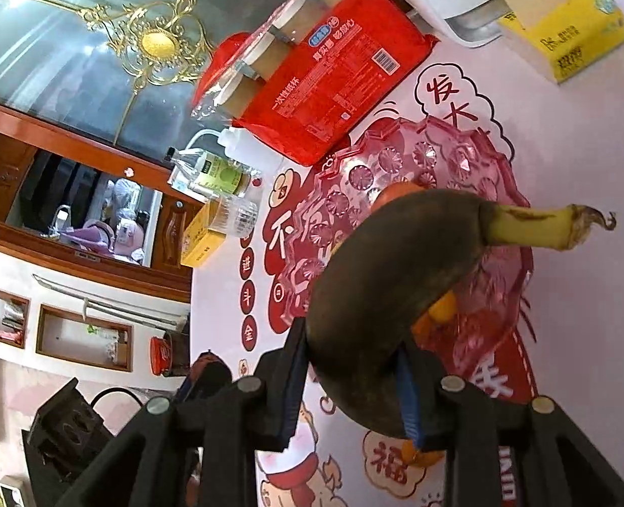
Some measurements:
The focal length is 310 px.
### What's the distance to the dish at (428, 160) from the camera position? Roughly is fine.
around 281 millimeters

### So how far away from us is the banana at (389, 301) in this picture? Roughly is fine.
around 83 millimeters

### What's the range from the camera to the spot at (520, 419)? Roughly is fine.
around 59 millimeters

